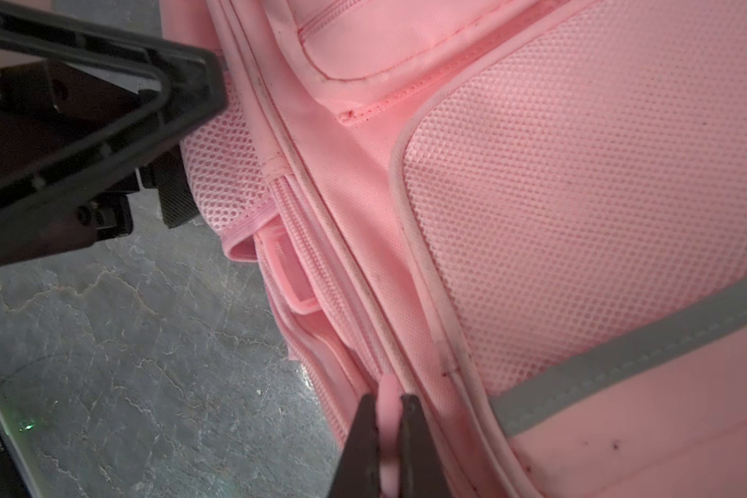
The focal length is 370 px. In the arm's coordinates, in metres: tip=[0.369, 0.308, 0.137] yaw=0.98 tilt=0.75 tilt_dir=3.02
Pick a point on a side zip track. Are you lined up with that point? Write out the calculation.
Side zip track: at (308, 208)
Going straight down, the gripper lands at: (402, 405)
Error right in the picture ≈ -0.034 m
Error up in the picture ≈ 0.056 m
Picture right, in the arm's axes = (cos(yaw), sin(yaw)) = (cos(0.98), sin(0.98)) = (0.557, 0.830)
Picture up, in the arm's axes = (-sin(yaw), cos(yaw)) = (-0.830, 0.557)
Move = error right × picture right + error up × picture up = -0.034 × (0.557, 0.830) + 0.056 × (-0.830, 0.557) = (-0.065, 0.003) m
Target = tip + move = (0.369, 0.308) + (-0.065, 0.003) = (0.304, 0.311) m
Distance to move = √((-0.065)² + 0.003²) = 0.065 m
Lined up (within 0.02 m)? 0.065 ≥ 0.02, so no
